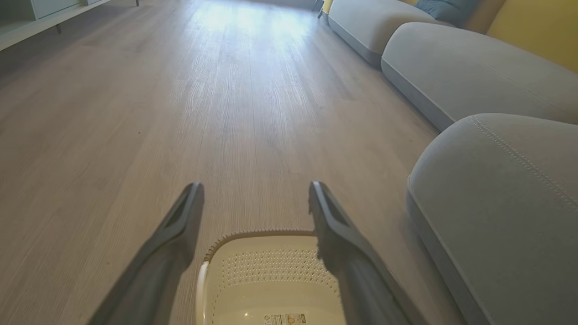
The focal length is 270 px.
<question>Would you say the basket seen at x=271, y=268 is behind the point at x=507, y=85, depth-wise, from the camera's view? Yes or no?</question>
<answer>no</answer>
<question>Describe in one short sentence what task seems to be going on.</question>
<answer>The gripper seems to be picking up or carrying a plastic basket in a living room.</answer>
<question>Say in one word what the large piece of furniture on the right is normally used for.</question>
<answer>Sitting</answer>
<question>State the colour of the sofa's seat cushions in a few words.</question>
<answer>Light grey.</answer>
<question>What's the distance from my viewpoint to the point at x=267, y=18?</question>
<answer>approx. 248.4 cm</answer>
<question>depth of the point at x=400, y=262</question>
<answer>approx. 67.2 cm</answer>
